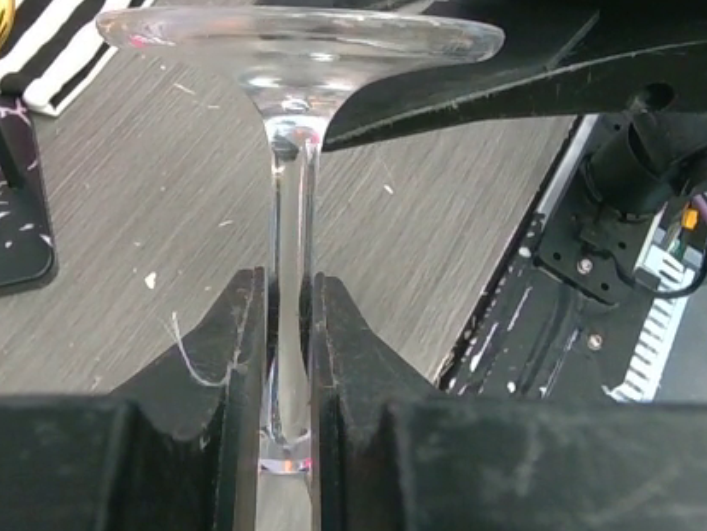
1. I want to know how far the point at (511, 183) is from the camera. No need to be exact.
0.53 m from the camera.
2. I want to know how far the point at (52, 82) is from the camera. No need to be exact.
0.44 m from the camera.
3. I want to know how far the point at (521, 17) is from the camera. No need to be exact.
0.16 m from the camera.
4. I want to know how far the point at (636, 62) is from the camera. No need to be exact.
0.15 m from the camera.
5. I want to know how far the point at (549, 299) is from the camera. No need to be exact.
0.50 m from the camera.
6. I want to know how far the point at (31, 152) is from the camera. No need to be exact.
0.42 m from the camera.
